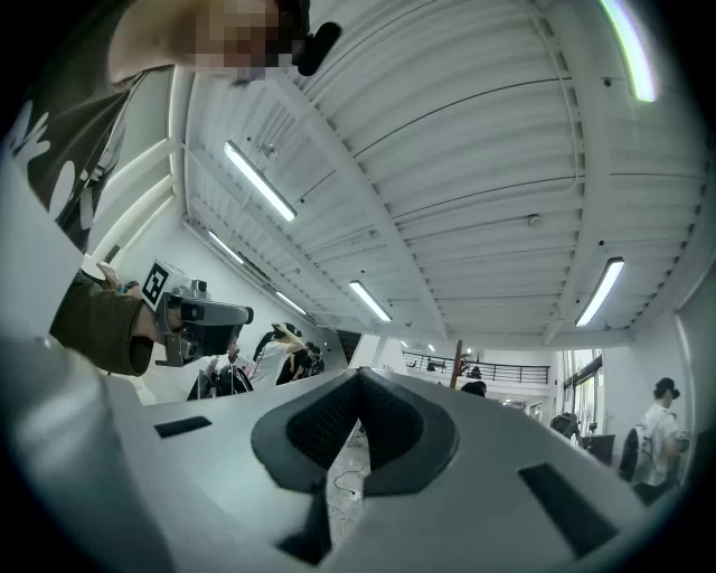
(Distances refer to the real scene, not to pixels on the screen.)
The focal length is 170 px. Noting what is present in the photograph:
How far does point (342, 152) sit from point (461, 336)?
12.397 ft

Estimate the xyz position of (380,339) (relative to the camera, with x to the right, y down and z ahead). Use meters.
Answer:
(0.593, 1.468, 4.416)

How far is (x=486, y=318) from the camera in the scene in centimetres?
249.0

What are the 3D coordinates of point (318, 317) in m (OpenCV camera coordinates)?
(-1.303, 1.026, 5.283)

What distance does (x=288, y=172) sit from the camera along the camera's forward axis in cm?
173.1

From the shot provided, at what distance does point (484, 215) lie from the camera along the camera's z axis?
1.294 meters

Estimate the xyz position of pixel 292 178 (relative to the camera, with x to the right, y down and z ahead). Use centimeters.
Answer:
(-81.1, -130.7, 178.9)

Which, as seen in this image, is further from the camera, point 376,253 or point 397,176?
point 376,253

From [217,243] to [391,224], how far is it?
4809mm

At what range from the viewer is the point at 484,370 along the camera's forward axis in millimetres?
5892

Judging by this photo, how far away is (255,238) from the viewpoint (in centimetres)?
340.5

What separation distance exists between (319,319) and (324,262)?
2.795 meters

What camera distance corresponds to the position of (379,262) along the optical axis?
97.44 inches

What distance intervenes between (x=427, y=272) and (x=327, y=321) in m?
3.785

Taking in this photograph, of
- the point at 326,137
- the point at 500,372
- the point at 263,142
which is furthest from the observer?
the point at 500,372

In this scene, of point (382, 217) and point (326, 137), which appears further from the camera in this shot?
point (382, 217)

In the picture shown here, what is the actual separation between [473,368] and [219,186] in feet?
33.547

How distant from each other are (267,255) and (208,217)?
1828mm

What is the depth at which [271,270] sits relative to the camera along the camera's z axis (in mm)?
4298

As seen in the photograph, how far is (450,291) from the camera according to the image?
235.7 centimetres

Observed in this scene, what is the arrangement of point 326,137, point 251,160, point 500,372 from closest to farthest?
point 326,137 → point 251,160 → point 500,372

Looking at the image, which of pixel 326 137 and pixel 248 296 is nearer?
pixel 326 137

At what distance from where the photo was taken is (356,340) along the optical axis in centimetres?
507.0
